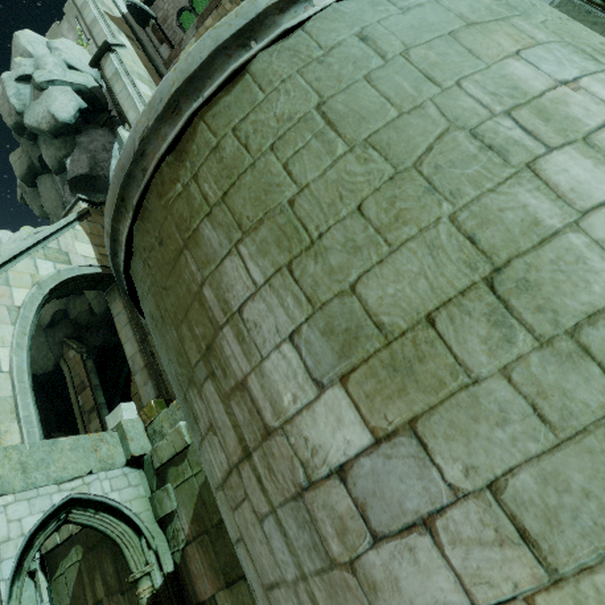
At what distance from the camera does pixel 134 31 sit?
14.1 m

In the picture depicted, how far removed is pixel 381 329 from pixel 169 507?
7.58 meters

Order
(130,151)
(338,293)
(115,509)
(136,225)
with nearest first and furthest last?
(338,293)
(130,151)
(136,225)
(115,509)

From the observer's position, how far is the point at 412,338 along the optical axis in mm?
2243

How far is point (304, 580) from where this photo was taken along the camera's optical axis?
8.55 feet

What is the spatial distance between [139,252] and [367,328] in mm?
2536

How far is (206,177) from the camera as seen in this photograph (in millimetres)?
3098

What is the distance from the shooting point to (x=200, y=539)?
791 centimetres

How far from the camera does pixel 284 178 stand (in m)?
2.75

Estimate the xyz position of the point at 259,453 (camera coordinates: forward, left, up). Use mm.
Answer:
(2785, 287, -956)

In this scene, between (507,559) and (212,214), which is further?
(212,214)

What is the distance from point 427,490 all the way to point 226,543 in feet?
21.9

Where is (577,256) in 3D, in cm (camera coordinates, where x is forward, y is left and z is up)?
(212, -130, 23)

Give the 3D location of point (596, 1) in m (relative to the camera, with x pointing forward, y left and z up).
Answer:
(4.39, -3.03, 3.13)

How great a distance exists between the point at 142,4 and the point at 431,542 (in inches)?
965

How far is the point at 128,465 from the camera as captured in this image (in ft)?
28.1

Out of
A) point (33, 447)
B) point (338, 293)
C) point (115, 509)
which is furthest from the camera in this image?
point (115, 509)

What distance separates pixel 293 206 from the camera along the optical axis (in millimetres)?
2671

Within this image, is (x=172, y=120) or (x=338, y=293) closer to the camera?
(x=338, y=293)

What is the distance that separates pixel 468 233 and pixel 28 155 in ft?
79.6

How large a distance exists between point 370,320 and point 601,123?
1.70 meters

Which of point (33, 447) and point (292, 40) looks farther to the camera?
point (33, 447)

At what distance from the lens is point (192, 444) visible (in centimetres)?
825
